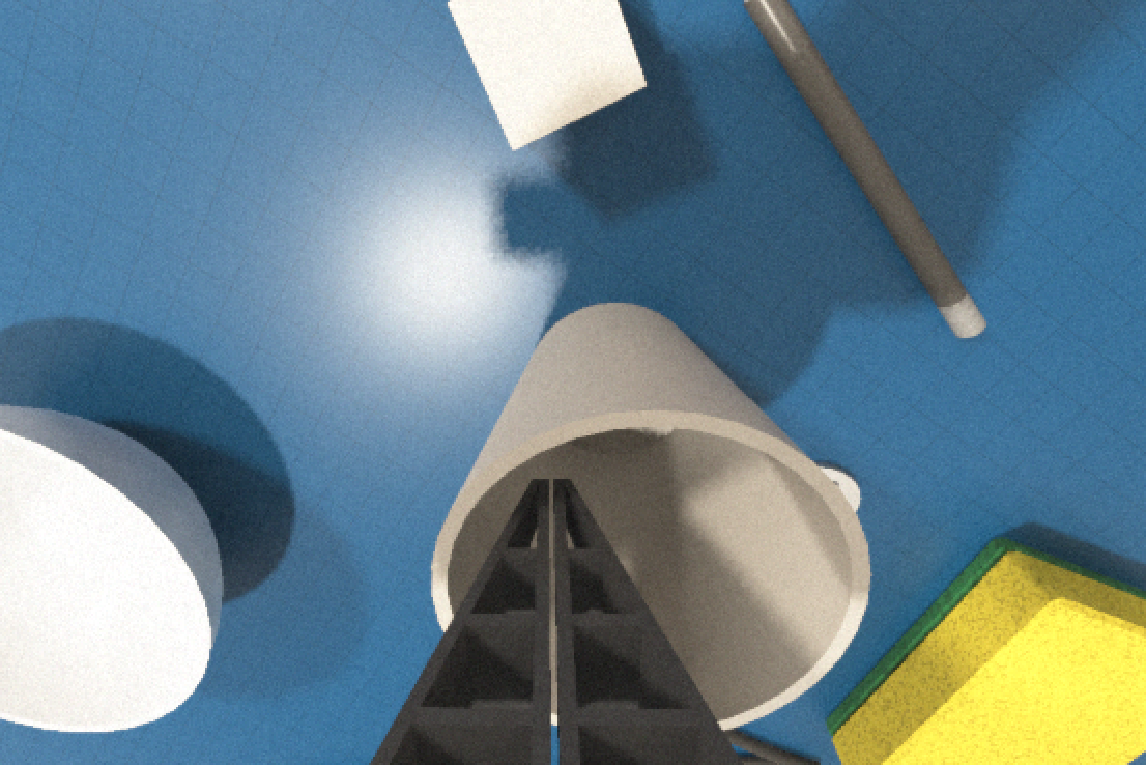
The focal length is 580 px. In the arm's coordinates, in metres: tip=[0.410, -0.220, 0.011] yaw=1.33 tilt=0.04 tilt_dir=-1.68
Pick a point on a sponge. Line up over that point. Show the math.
Sponge: pixel (1016, 695)
Going straight down, the gripper lands at: (557, 376)
Gap right in the picture: about 0.150 m
Gap up in the picture: about -0.101 m
Picture right, in the arm's axes = (cos(yaw), sin(yaw)) = (cos(1.33), sin(1.33)) = (0.238, 0.971)
Picture up, in the arm's axes = (-sin(yaw), cos(yaw)) = (-0.971, 0.238)
Move = gap right * picture right + gap up * picture up = 0.150 * (0.238, 0.971) + (-0.101) * (-0.971, 0.238) = (0.134, 0.122) m
Goal = tip + move = (0.410, -0.220) + (0.134, 0.122) = (0.544, -0.098) m
Distance to move = sqrt(0.134^2 + 0.122^2) = 0.181 m
Lined up already (within 0.02 m)? 0.181 >= 0.02, so no
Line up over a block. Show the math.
Block: pixel (550, 38)
Going straight down, the gripper lands at: (557, 376)
Gap right in the picture: about -0.002 m
Gap up in the picture: about 0.091 m
Picture right, in the arm's axes = (cos(yaw), sin(yaw)) = (cos(1.33), sin(1.33)) = (0.238, 0.971)
Picture up, in the arm's axes = (-sin(yaw), cos(yaw)) = (-0.971, 0.238)
Move = gap right * picture right + gap up * picture up = -0.002 * (0.238, 0.971) + 0.091 * (-0.971, 0.238) = (-0.089, 0.020) m
Goal = tip + move = (0.410, -0.220) + (-0.089, 0.020) = (0.321, -0.200) m
Distance to move = sqrt((-0.089)^2 + 0.020^2) = 0.091 m
Lined up already (within 0.02 m)? 0.091 >= 0.02, so no
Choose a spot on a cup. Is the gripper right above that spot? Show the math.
Cup: pixel (674, 506)
Going straight down, the gripper lands at: (557, 376)
Gap right in the picture: about 0.034 m
Gap up in the picture: about -0.028 m
Picture right, in the arm's axes = (cos(yaw), sin(yaw)) = (cos(1.33), sin(1.33)) = (0.238, 0.971)
Picture up, in the arm's axes = (-sin(yaw), cos(yaw)) = (-0.971, 0.238)
Move = gap right * picture right + gap up * picture up = 0.034 * (0.238, 0.971) + (-0.028) * (-0.971, 0.238) = (0.035, 0.026) m
Goal = tip + move = (0.410, -0.220) + (0.035, 0.026) = (0.445, -0.194) m
Distance to move = sqrt(0.035^2 + 0.026^2) = 0.044 m
Lined up (within 0.02 m)? 0.044 >= 0.02, so no
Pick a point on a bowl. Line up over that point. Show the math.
Bowl: pixel (38, 567)
Going straight down, the gripper lands at: (557, 376)
Gap right in the picture: about -0.199 m
Gap up in the picture: about -0.081 m
Picture right, in the arm's axes = (cos(yaw), sin(yaw)) = (cos(1.33), sin(1.33)) = (0.238, 0.971)
Picture up, in the arm's axes = (-sin(yaw), cos(yaw)) = (-0.971, 0.238)
Move = gap right * picture right + gap up * picture up = -0.199 * (0.238, 0.971) + (-0.081) * (-0.971, 0.238) = (0.031, -0.213) m
Goal = tip + move = (0.410, -0.220) + (0.031, -0.213) = (0.441, -0.433) m
Distance to move = sqrt(0.031^2 + (-0.213)^2) = 0.215 m
Lined up already (within 0.02 m)? 0.215 >= 0.02, so no
